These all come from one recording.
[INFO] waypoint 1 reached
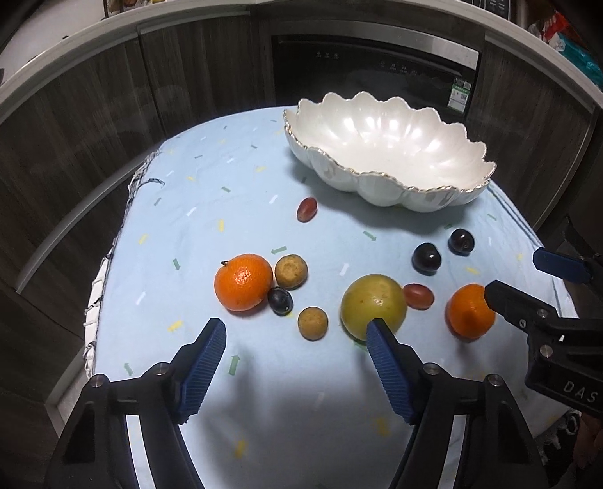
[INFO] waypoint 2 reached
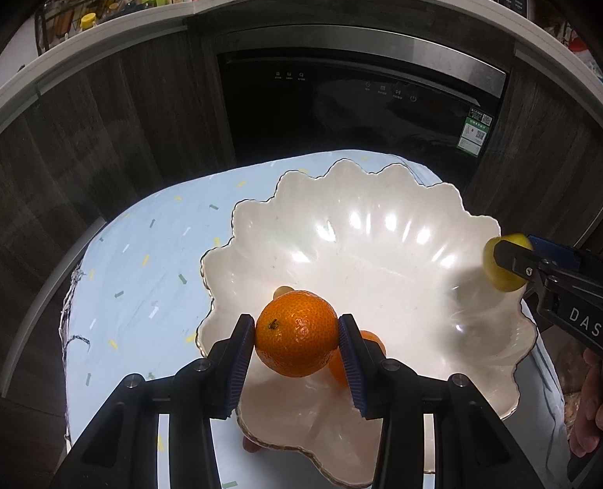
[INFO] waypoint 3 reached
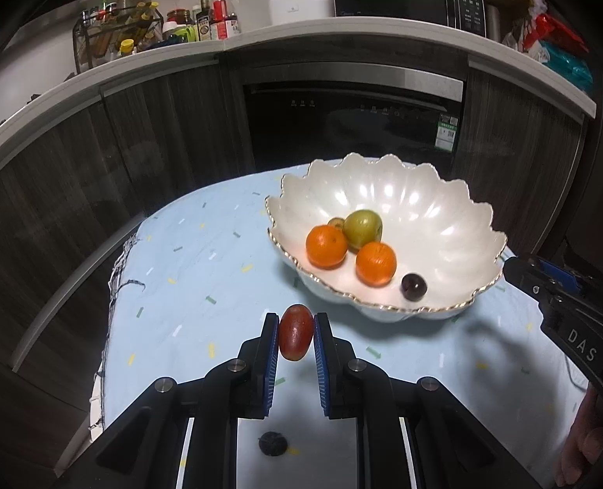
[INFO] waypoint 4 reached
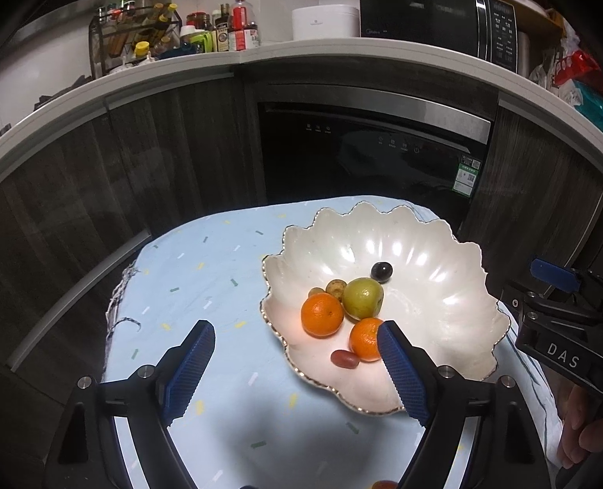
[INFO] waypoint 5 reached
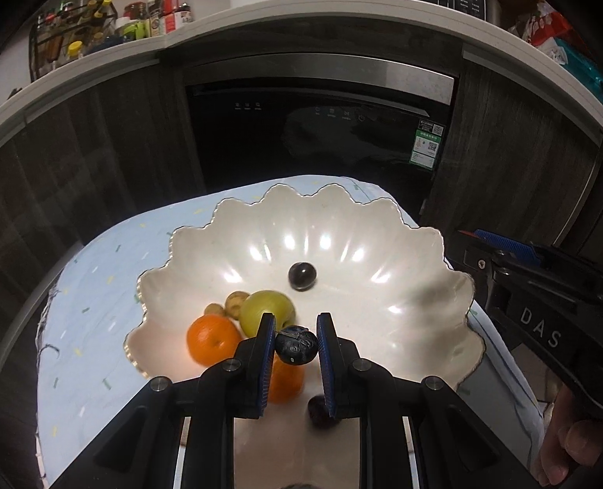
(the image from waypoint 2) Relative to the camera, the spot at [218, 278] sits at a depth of 171 mm.
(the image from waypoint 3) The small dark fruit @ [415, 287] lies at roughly 213 mm from the camera.
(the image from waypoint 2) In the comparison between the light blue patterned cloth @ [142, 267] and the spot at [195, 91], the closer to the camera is the light blue patterned cloth @ [142, 267].
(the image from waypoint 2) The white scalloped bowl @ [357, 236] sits 253 mm from the camera.
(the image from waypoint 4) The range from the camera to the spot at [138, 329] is 244 mm.
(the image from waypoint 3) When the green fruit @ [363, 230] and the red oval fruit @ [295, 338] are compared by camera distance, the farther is the green fruit.
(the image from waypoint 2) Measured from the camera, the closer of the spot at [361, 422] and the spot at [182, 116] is the spot at [361, 422].
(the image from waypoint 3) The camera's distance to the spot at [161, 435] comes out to 38 mm.
